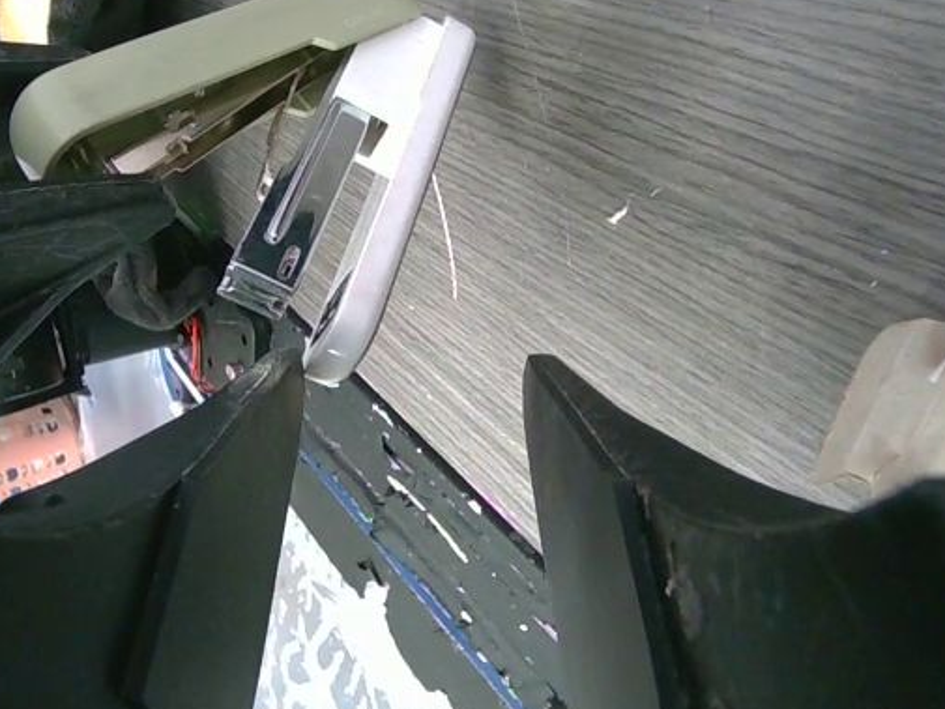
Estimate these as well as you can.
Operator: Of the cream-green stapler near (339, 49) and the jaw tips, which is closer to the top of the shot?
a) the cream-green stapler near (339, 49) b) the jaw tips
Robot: a)
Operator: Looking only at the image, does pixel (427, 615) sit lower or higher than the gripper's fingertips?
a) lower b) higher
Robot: a)
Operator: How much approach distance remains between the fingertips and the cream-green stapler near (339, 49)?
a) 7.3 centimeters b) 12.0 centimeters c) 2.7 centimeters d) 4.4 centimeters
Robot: a)
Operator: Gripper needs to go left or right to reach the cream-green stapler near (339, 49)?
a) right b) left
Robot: b)
